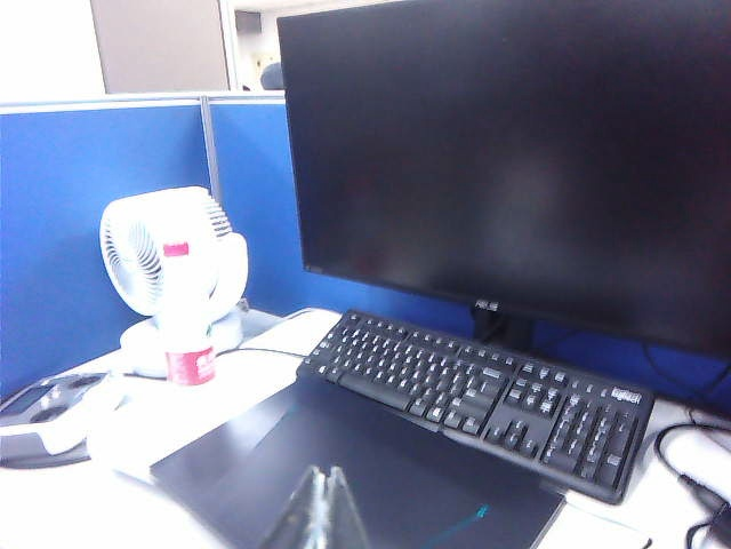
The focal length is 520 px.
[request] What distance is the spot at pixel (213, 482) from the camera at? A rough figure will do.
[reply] 53 cm.
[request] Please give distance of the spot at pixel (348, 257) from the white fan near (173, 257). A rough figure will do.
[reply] 24 cm.
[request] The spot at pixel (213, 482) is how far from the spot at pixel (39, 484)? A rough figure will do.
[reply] 24 cm.
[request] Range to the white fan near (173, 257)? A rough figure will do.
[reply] 65 cm.
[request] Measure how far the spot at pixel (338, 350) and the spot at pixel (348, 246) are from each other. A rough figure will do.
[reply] 15 cm.
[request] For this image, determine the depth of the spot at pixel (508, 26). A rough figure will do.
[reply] 52 cm.
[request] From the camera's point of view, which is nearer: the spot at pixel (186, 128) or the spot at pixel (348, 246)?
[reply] The spot at pixel (348, 246).
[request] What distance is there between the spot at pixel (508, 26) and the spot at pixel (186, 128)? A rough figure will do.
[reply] 70 cm.
